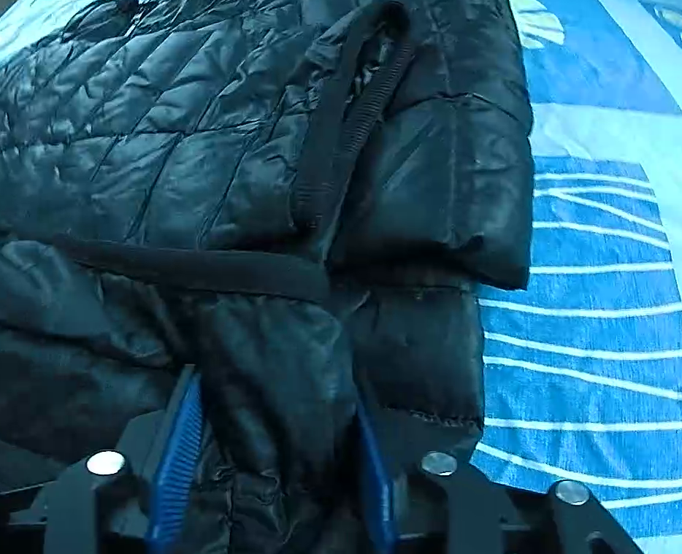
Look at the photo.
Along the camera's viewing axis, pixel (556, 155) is 17 centimetres out.
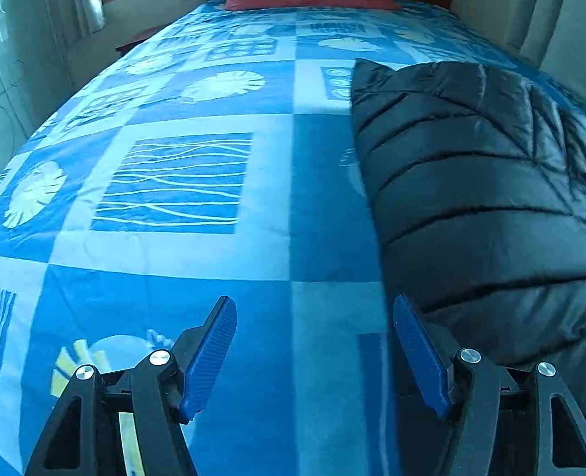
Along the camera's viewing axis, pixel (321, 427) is 14 centimetres out.
